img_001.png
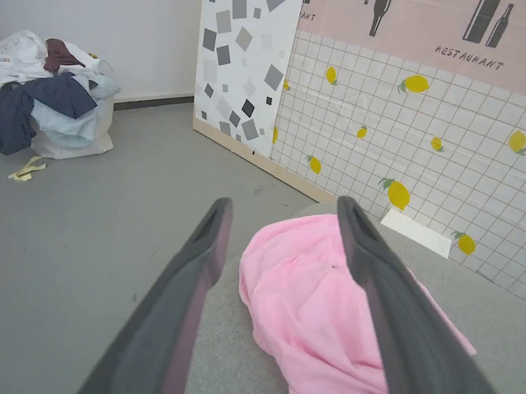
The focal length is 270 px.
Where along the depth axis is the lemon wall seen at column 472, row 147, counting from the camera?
73.6 centimetres
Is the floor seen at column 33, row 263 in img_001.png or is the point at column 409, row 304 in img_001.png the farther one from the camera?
the floor seen at column 33, row 263 in img_001.png
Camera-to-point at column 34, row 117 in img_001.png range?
95.9 centimetres
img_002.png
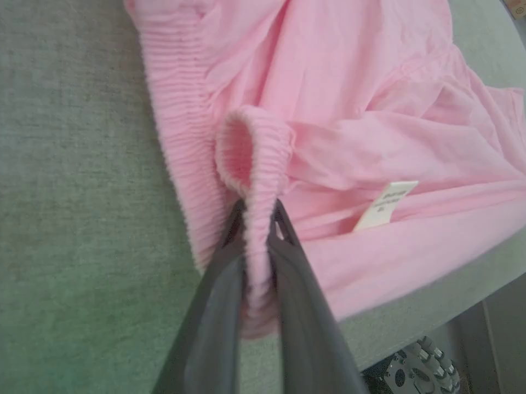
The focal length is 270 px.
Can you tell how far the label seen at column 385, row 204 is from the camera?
13.8 centimetres
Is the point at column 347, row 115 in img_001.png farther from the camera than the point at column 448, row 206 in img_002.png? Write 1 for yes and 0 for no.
1
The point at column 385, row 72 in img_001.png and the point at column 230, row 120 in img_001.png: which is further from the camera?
the point at column 230, row 120 in img_001.png
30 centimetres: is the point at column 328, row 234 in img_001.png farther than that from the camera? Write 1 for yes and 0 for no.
1
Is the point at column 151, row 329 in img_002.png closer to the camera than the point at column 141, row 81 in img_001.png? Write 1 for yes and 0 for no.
1
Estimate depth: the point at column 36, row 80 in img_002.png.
7.8 centimetres
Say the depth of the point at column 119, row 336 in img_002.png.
8.8 centimetres
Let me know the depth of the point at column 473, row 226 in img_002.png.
17.6 centimetres
